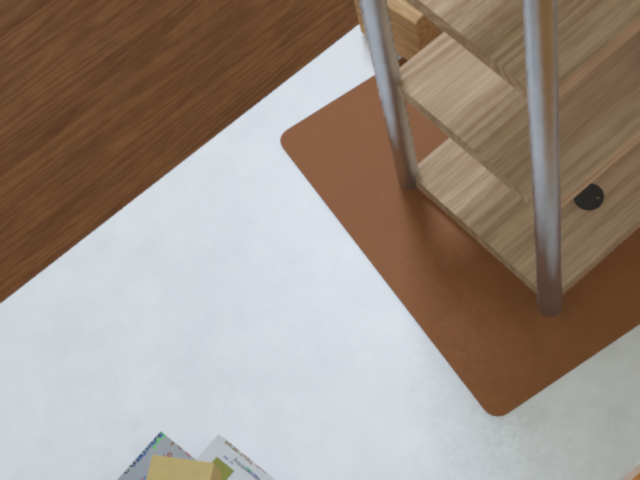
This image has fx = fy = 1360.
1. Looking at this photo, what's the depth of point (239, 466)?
111.9 centimetres.
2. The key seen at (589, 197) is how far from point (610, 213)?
2.3 centimetres
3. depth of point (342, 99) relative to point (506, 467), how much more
Point (342, 99) is farther by 19.9 centimetres.
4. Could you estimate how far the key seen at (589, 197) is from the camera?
Its depth is about 119.3 centimetres.
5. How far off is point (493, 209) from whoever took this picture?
120.6 centimetres, roughly.
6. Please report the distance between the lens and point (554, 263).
It's about 107.8 centimetres away.
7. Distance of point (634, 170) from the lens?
The camera is 120.2 centimetres from point (634, 170).
